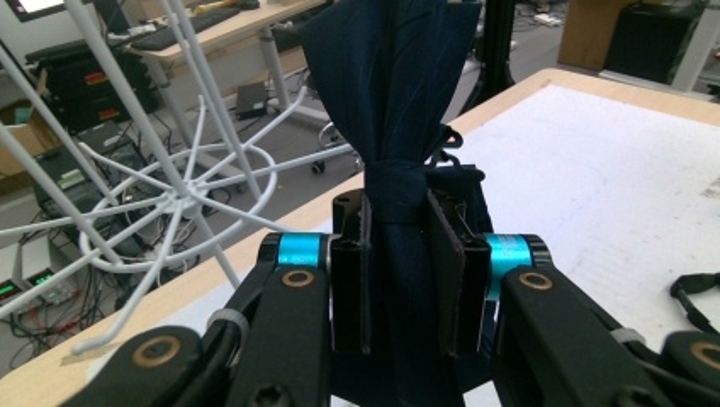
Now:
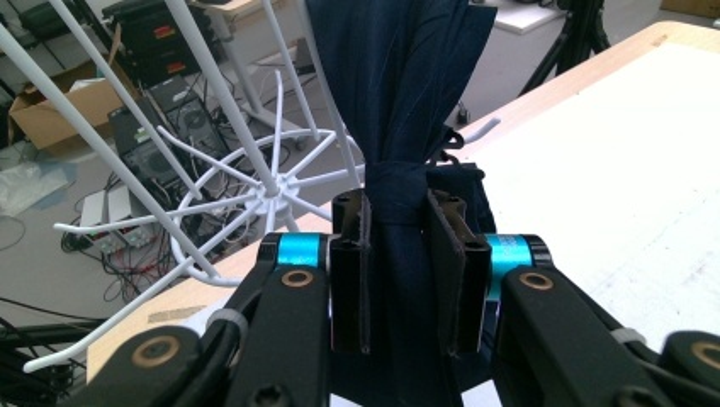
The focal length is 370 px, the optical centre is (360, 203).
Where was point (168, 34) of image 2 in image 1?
[102, 80]
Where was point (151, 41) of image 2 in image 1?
[82, 87]
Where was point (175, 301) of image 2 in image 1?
[95, 338]
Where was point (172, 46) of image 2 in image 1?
[105, 93]
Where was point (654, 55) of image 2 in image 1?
[540, 94]
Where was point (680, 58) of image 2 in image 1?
[559, 96]
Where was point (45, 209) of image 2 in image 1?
out of view
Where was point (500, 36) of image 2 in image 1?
hidden
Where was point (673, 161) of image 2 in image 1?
[557, 178]
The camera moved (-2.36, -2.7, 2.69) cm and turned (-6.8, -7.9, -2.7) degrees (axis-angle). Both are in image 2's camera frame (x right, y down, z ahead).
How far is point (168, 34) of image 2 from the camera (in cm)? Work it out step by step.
Match in image 1: (102, 80)
Lens distortion: small
With the camera's turn undone = (102, 80) rotated by (6.8, 7.9, 2.7) degrees = (168, 31)
Shift in y = 31 - 34 = -3 px, too small to triangulate
Depth ~ 228.1 cm
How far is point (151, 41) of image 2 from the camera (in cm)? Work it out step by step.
Match in image 1: (82, 87)
Lens distortion: small
With the camera's turn undone = (82, 87) rotated by (6.8, 7.9, 2.7) degrees = (151, 38)
Shift in y = 38 - 41 = -3 px, too small to triangulate
Depth ~ 226.1 cm
